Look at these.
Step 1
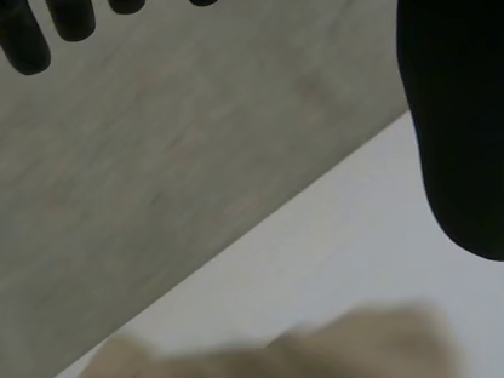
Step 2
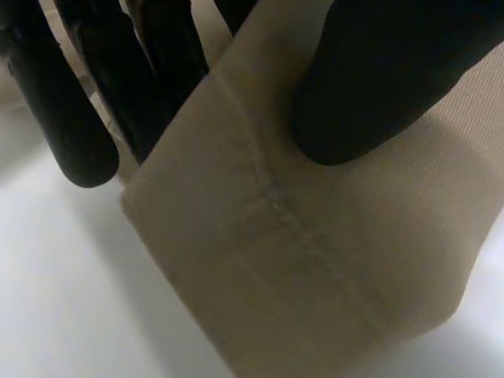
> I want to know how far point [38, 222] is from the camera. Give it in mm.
193 mm
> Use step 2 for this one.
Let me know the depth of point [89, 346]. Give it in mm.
154 mm
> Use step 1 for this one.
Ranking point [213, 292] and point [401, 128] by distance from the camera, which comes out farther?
point [401, 128]
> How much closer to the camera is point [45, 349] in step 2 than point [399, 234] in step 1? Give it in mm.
258 mm
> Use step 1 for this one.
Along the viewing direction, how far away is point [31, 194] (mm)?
497 mm
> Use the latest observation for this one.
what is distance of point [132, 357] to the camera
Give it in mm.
148 mm
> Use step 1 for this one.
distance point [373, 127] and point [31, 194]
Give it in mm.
441 mm
